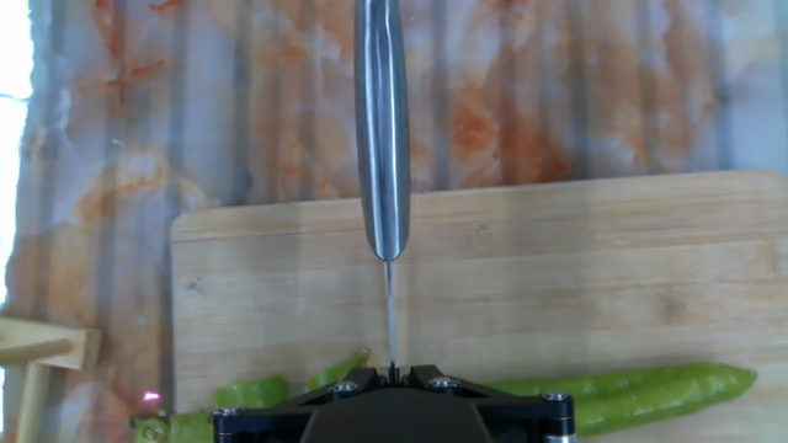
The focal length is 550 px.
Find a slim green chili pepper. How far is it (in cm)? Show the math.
Pixel: (255, 394)
Opposite edges: (213, 400), (287, 388)
Size in pixels = sqrt((287 - 213)^2 + (400 - 388)^2) = 75 px
True size ≈ 3.8 cm
Depth = focal length * true size / size in pixels = 550 * 3.8 / 75 = 27.9 cm
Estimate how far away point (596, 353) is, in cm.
29.2
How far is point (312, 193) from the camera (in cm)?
33.2
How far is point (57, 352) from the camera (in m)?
0.307
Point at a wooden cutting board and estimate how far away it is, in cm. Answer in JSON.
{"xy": [568, 278], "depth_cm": 29.7}
